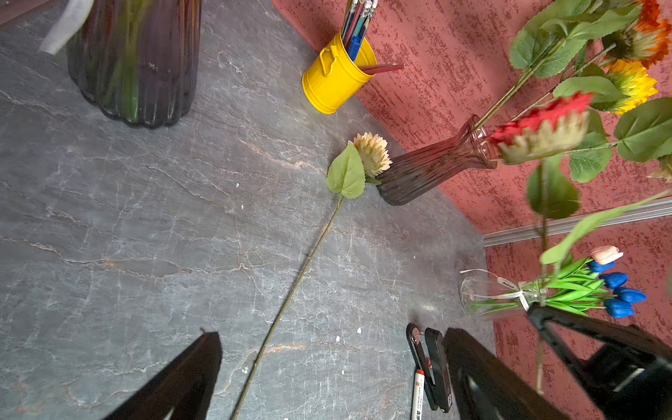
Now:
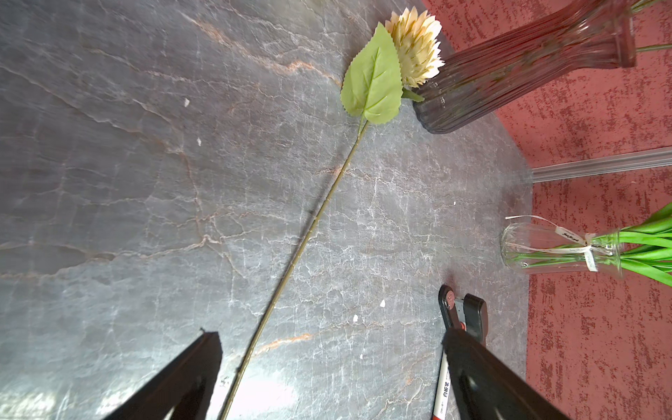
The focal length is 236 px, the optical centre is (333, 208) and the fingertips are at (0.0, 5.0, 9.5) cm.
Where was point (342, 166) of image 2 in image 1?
[327, 225]
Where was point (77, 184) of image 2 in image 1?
[180, 227]
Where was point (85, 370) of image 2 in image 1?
[167, 341]
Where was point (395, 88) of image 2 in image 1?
[360, 177]
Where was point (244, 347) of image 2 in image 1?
[259, 345]
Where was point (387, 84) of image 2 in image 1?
[355, 174]
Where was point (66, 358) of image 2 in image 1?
[160, 330]
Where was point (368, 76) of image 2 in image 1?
[343, 170]
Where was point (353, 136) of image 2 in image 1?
[334, 205]
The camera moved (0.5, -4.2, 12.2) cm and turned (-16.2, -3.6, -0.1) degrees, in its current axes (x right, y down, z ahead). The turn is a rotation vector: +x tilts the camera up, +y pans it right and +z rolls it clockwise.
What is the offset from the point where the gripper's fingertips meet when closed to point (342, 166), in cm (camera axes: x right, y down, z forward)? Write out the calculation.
Same point in image 1: (327, 225)
Lens distortion: small
Without the rotation = (327, 225) rotated by (16.2, 3.6, 0.1) degrees = (342, 157)
Parallax in y = 157 − 166 = -9 px, too small to triangulate
Depth by eye ≈ 27.8 cm
Right of the camera ≈ 1.1 cm
Down from the camera ≈ -4.6 cm
Offset = (right, down, depth) − fingertips = (1.1, -4.6, 27.8) − (0.0, 5.0, 9.5) = (1.1, -9.6, 18.3) cm
Would the fingertips close on that exact spot? no
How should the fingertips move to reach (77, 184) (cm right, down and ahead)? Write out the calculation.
Same point in image 1: (180, 227)
Lens distortion: small
Without the rotation = (180, 227) rotated by (16.2, 3.6, 0.1) degrees = (198, 160)
Parallax in x = 198 − 77 = 121 px
Pixels from centre = 198 − 333 = -135 px
Depth = (focal length × move right − pixels from centre × move ahead) / parallax = (236 × 0.5 − (-135) × 12.2) / 121 = (118 − (-1647)) / 121 = 1765 / 121 = 14.6 cm
Right of the camera = (x − centre x) × depth / focal length = (77 − 333) × 14.6 / 236 = -15.8 cm
Down from the camera = (y − centre y) × depth / focal length = (184 − 208) × 14.6 / 236 = -1.5 cm
Offset = (right, down, depth) − fingertips = (-15.8, -1.5, 14.6) − (0.0, 5.0, 9.5) = (-15.8, -6.5, 5.1) cm
Would the fingertips close on that exact spot? no
